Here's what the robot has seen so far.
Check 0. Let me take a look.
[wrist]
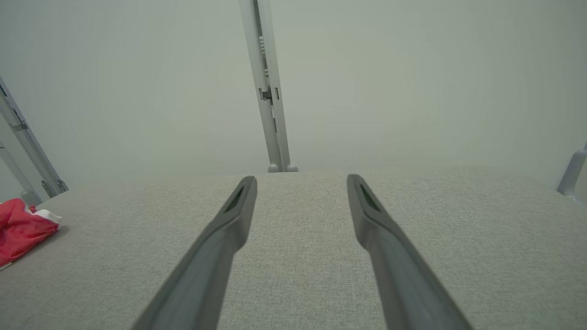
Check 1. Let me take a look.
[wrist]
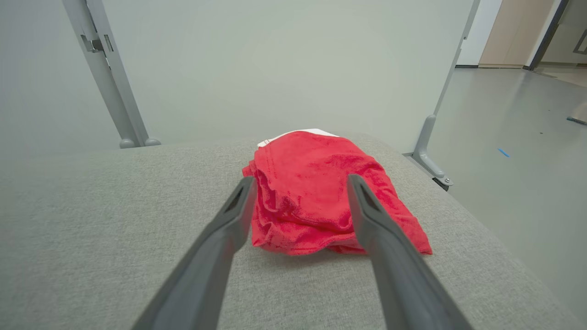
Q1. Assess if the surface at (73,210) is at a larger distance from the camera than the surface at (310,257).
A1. yes

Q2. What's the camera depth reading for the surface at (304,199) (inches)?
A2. 7.5 in

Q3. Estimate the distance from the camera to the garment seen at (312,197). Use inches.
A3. 7.9 in

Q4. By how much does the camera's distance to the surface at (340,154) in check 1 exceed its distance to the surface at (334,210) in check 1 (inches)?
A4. 2.6 in

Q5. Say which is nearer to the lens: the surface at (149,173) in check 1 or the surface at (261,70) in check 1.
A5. the surface at (149,173) in check 1

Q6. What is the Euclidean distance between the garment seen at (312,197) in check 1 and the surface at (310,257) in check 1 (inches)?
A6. 2.0 in

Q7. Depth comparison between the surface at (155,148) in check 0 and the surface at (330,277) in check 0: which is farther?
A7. the surface at (155,148) in check 0

